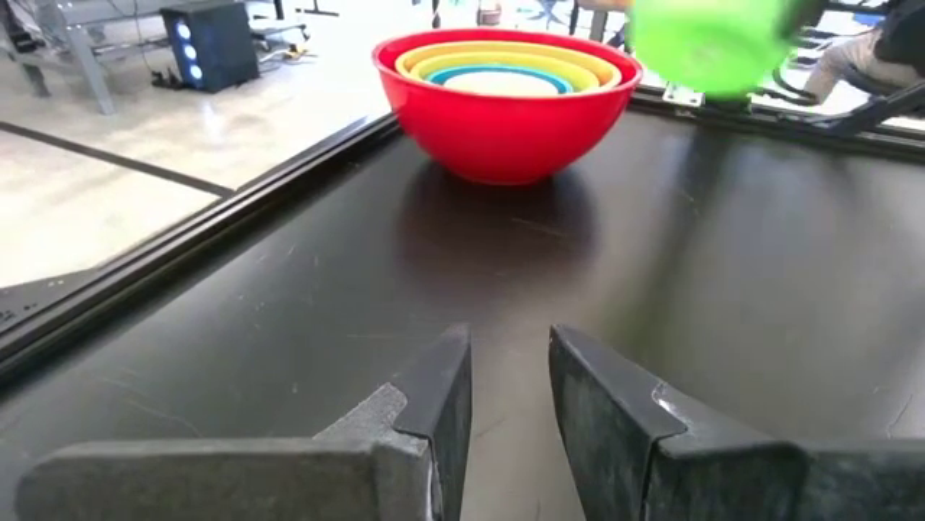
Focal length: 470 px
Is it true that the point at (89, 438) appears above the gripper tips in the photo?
No.
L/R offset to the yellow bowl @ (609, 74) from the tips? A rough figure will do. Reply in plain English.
Compared with the fingertips, the yellow bowl @ (609, 74) sits off to the side by 5 inches to the right.
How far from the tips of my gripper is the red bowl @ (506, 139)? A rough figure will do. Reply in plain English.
The gap from the gripper tips to the red bowl @ (506, 139) is around 11 inches.
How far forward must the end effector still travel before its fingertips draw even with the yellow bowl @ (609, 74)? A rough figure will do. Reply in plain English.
In the gripper's forward direction, the gap from the tips to the yellow bowl @ (609, 74) measures 16 inches.
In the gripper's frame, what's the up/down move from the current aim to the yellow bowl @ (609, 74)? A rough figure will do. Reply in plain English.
In the wrist camera image, the vertical offset of the yellow bowl @ (609, 74) from the gripper's pointing line is 3 inches up.
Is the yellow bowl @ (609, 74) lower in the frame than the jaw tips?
No.
